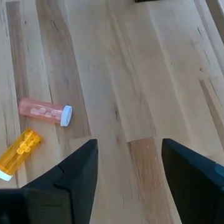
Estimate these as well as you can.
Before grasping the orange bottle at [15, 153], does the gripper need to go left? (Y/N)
Y.
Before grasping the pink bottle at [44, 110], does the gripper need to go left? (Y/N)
Y.
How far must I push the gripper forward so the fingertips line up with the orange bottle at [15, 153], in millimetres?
109 millimeters.
